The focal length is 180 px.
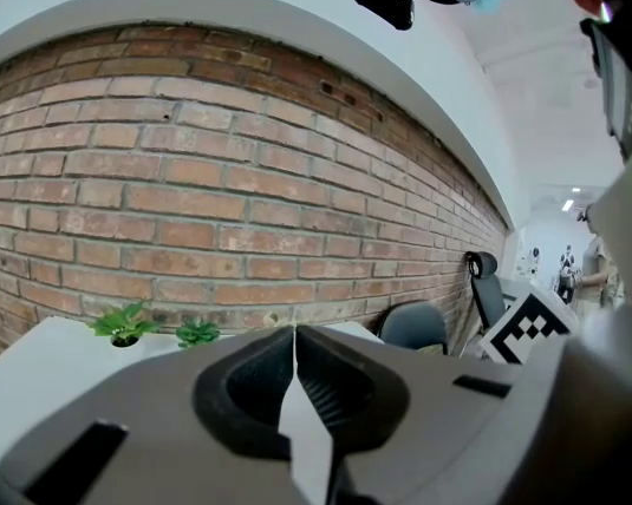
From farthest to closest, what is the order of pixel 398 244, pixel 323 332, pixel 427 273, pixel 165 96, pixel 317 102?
pixel 427 273, pixel 398 244, pixel 317 102, pixel 165 96, pixel 323 332

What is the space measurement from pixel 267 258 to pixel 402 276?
0.47 metres

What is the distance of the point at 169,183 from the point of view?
0.24 m

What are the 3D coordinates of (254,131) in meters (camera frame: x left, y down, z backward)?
(0.118, -0.244, -0.298)

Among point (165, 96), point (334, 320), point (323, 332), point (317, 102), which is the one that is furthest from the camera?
point (334, 320)

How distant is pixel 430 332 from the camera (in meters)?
0.62

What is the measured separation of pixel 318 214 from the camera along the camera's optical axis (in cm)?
39.9

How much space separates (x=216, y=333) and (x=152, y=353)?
0.442 feet

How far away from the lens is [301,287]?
411 millimetres

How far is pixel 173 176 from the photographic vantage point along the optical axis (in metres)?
0.24

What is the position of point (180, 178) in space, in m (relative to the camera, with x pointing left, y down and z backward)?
(0.242, -0.133, -0.250)

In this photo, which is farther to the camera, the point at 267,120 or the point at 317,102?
the point at 317,102

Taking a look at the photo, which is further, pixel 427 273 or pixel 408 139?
pixel 427 273

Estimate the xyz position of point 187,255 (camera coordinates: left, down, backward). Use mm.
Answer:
(238, 8, -281)

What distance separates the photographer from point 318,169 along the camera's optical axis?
380mm

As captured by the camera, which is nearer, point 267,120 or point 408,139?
point 267,120

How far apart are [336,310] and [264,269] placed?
235 mm

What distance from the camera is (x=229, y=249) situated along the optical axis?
1.045 ft

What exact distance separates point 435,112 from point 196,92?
649 millimetres

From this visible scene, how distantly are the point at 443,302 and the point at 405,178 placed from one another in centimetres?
70.7

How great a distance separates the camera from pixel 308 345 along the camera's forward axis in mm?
96

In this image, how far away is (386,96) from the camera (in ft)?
1.43

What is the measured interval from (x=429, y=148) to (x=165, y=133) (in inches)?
32.89
